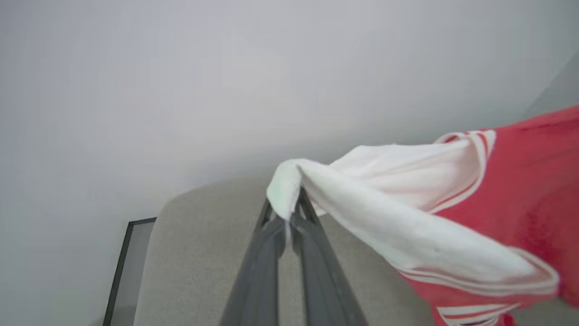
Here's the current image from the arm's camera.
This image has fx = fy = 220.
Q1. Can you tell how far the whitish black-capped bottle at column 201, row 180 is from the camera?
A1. not visible

Q2. What's the camera depth reading for the pale wall at column 226, row 68?
A2. about 40.8 centimetres

